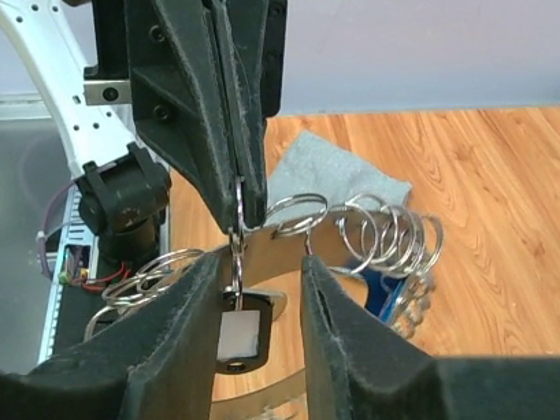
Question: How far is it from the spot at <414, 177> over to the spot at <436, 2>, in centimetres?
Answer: Approx. 27.0 centimetres.

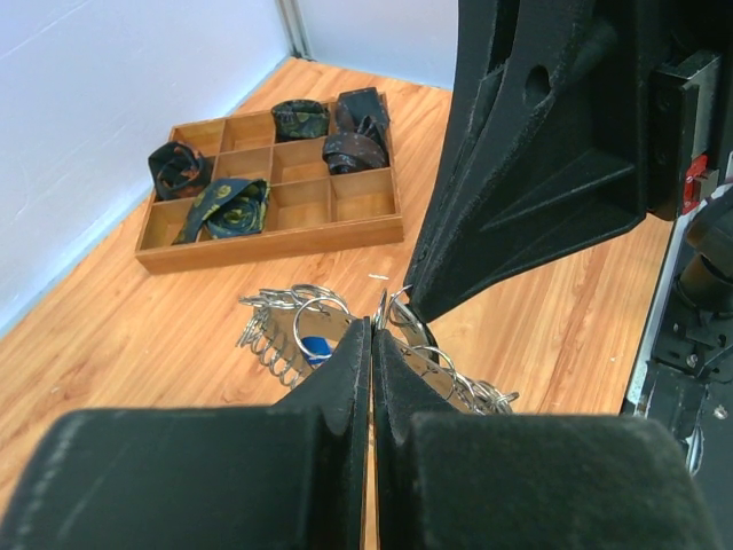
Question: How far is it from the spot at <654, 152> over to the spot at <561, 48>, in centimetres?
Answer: Approx. 4.8 centimetres.

